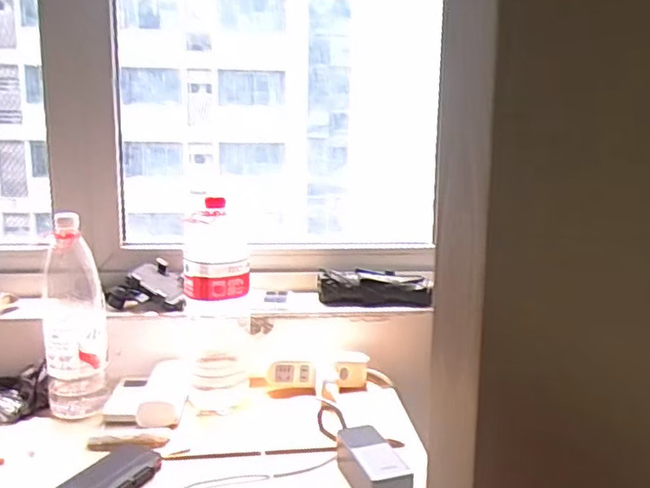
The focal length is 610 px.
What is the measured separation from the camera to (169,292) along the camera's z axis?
1.08 meters

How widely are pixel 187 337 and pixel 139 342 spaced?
84 millimetres

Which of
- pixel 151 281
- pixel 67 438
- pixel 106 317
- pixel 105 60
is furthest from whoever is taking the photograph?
pixel 105 60

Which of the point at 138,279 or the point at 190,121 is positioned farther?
the point at 190,121

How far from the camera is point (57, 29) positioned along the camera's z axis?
42.27 inches

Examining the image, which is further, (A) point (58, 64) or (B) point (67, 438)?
(A) point (58, 64)

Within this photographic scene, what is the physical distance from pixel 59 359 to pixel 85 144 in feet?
1.37

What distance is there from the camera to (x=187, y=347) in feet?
3.48

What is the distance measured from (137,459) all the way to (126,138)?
0.61 meters

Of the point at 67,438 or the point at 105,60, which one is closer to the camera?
the point at 67,438

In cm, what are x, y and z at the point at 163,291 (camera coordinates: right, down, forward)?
(-28.0, 8.2, 105.1)

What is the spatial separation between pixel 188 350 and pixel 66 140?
0.45 metres

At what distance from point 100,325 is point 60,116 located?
413 millimetres

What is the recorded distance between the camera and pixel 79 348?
0.93 meters

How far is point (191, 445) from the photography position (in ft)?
2.79

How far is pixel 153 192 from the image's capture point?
3.879ft

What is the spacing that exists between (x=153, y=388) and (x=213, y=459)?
0.21 meters

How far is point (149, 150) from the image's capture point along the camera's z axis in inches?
45.19

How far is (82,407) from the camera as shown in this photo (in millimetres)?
1002

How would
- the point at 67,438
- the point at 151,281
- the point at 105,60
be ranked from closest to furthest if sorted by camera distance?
the point at 67,438, the point at 151,281, the point at 105,60

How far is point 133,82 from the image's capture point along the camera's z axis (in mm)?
1179

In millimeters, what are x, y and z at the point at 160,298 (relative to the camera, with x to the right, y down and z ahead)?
(-283, 94, 1041)

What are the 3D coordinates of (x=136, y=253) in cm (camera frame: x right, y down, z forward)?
(-35.8, 1.7, 115.0)
